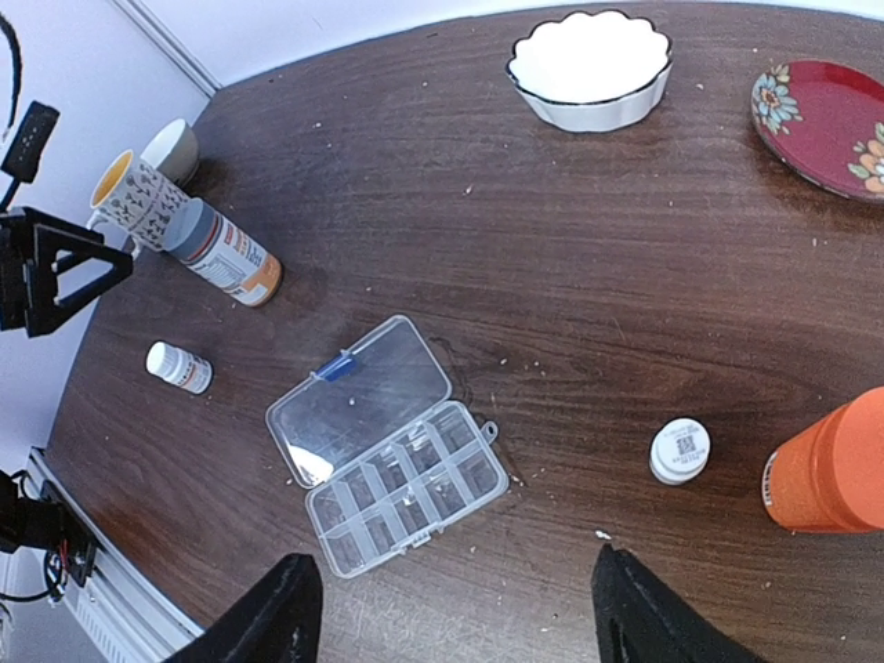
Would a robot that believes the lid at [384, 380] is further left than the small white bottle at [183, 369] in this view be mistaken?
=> yes
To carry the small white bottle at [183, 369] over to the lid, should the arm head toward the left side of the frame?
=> no
